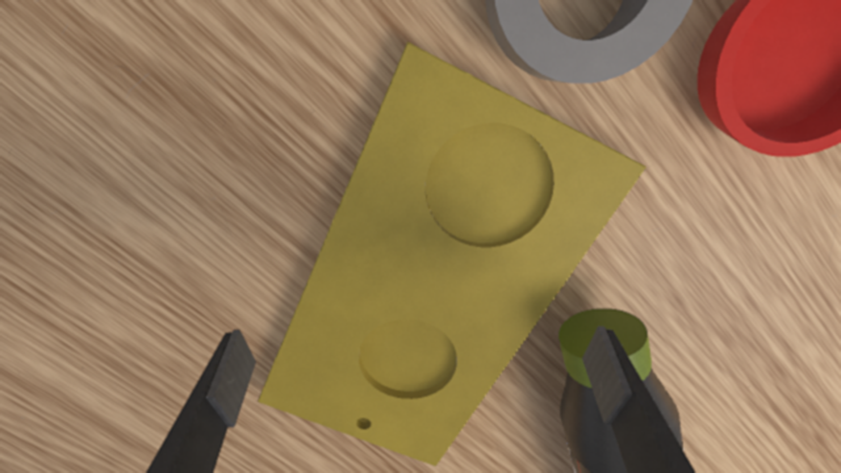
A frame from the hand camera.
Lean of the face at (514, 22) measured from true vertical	90°
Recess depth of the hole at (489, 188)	0.4 cm
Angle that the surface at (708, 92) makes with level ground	79°
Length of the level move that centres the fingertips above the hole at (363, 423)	8.0 cm
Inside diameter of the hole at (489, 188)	4.5 cm
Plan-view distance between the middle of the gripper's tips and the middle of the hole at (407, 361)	4.0 cm
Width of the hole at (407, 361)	4.2 cm
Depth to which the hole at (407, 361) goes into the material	0.5 cm
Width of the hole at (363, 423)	0.7 cm
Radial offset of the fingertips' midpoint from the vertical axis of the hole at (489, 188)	4.2 cm
